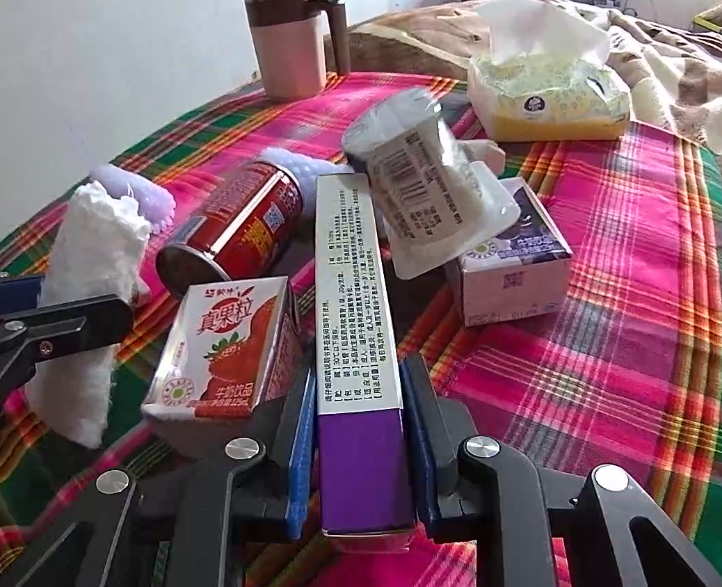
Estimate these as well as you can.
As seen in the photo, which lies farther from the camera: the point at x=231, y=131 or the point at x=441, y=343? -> the point at x=231, y=131
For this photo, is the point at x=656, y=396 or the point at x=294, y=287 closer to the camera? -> the point at x=656, y=396
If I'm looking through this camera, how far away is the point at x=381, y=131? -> approx. 16.1 cm
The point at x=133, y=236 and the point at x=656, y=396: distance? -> approx. 22.5 cm
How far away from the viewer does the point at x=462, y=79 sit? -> approx. 57.8 cm
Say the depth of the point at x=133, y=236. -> approx. 14.1 cm
